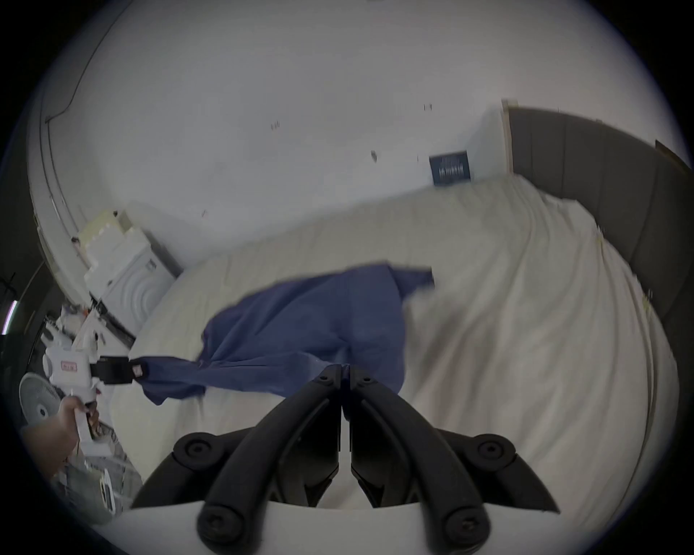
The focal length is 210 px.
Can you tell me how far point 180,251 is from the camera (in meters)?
1.110

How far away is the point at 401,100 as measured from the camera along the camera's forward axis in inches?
22.14

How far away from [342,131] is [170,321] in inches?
42.45

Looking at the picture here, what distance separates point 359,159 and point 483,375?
814 mm

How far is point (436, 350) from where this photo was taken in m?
0.290

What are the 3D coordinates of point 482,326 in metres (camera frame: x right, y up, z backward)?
(0.221, -0.079, -0.284)

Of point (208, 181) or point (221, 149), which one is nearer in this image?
point (221, 149)

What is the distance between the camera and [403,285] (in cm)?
40.0

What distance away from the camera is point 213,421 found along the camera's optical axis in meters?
0.299

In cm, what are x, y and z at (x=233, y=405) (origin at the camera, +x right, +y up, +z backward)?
(-22.9, -25.7, -32.1)

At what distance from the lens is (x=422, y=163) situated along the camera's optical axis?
0.724m

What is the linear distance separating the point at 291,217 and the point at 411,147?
2.043 ft

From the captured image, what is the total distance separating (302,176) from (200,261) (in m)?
0.904

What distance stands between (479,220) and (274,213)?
0.861 m

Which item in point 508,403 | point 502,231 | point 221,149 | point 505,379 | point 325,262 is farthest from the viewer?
point 221,149

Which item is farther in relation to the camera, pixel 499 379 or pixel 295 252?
pixel 295 252

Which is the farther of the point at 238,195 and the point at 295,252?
the point at 238,195

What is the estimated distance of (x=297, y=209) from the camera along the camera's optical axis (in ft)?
2.971

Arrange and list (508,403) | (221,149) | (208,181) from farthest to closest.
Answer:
(208,181) → (221,149) → (508,403)

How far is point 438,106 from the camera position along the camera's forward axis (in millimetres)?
553

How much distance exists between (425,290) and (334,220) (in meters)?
0.542

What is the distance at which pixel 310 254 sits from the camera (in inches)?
26.10

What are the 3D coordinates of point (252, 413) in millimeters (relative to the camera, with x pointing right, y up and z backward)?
(-175, -251, -300)
